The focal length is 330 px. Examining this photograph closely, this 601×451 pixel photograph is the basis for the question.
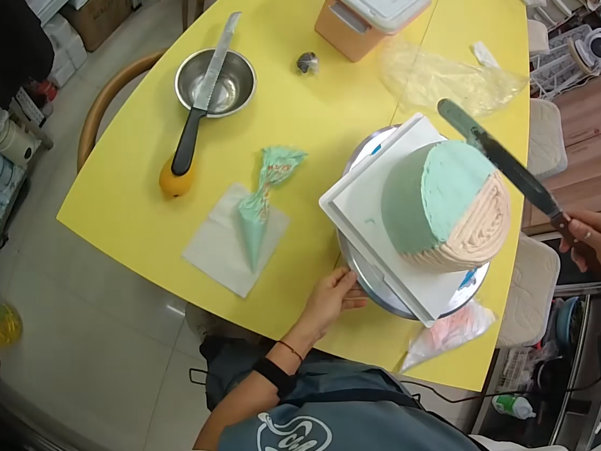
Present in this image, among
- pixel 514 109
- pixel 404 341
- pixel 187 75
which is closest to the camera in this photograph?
pixel 187 75

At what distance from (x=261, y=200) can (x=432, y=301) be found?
1.070 feet

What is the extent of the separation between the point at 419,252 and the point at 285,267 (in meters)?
0.231

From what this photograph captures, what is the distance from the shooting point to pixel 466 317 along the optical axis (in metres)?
0.649

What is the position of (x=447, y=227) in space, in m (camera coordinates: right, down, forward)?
(0.191, 0.005, 0.401)

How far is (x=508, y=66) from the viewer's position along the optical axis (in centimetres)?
89.6

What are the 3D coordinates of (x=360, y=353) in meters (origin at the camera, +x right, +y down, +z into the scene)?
(0.106, 0.244, 0.586)

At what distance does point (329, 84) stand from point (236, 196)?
0.317 metres

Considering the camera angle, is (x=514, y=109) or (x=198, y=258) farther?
(x=514, y=109)

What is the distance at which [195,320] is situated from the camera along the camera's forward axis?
118.1 centimetres

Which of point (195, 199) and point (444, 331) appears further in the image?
point (444, 331)

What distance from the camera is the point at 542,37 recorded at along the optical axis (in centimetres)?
106.8

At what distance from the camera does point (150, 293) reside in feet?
3.642

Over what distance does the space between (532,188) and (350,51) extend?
0.540 metres

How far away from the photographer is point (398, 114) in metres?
0.708

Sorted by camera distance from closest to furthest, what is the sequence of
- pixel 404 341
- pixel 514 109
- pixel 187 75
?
pixel 187 75 → pixel 404 341 → pixel 514 109

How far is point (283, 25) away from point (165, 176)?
42.5cm

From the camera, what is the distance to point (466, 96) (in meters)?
0.781

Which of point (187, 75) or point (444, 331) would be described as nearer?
point (187, 75)

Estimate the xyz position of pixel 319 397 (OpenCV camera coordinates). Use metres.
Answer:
(0.018, 0.231, 0.399)

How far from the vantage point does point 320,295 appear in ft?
1.440

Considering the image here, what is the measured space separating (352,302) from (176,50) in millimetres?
569

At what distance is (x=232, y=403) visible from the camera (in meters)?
0.337
